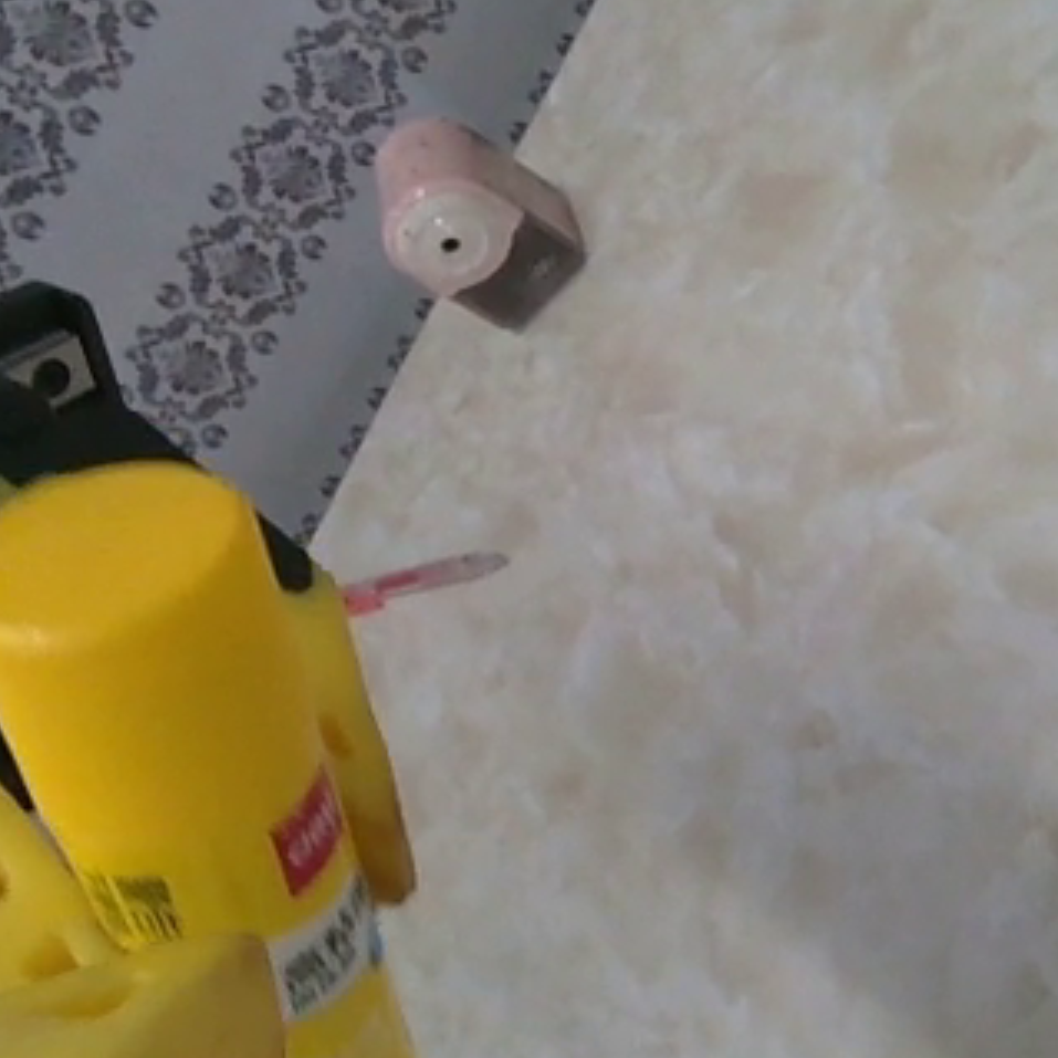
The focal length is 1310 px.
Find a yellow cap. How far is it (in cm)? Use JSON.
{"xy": [121, 625], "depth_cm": 10.2}
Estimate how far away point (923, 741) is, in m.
0.390
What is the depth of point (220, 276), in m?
0.703
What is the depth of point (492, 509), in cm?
58.7
